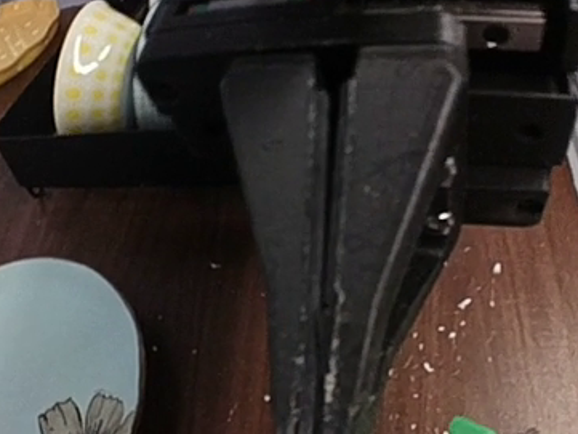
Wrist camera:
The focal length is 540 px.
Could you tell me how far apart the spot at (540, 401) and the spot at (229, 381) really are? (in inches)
6.9 in
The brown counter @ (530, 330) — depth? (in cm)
28.6 cm
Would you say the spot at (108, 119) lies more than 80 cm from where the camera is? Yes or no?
No
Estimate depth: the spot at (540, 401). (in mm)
259 mm
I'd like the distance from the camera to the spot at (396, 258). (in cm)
8.8 cm
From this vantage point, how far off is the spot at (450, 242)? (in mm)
128 mm
